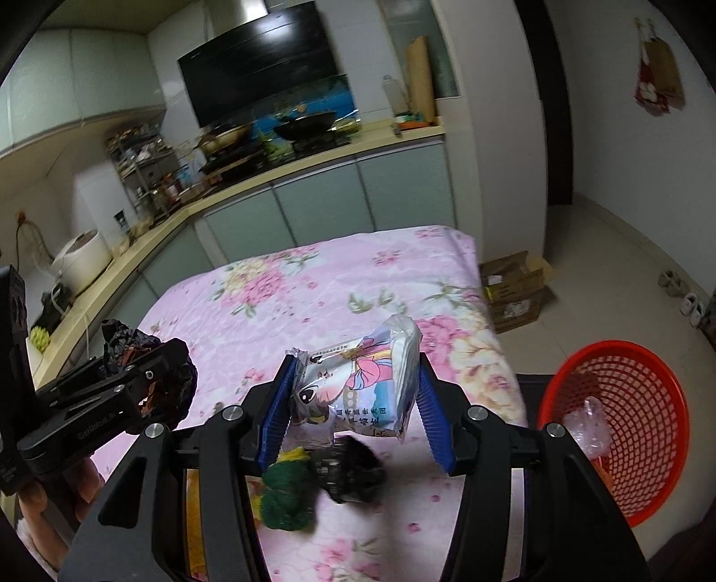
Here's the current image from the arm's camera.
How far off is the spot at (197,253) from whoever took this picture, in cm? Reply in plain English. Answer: I'd estimate 111cm.
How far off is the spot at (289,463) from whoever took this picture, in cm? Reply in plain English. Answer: I'd estimate 17cm.
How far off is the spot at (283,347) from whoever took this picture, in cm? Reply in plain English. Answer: I'd estimate 32cm.
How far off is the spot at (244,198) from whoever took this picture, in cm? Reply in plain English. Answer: I'd estimate 106cm.
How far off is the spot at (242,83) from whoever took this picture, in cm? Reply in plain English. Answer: I'd estimate 106cm.
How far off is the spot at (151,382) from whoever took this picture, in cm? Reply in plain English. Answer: I'd estimate 12cm.
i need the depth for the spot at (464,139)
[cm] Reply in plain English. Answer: Close to 79cm.
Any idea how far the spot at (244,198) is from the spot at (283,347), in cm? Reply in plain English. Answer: Just about 96cm.
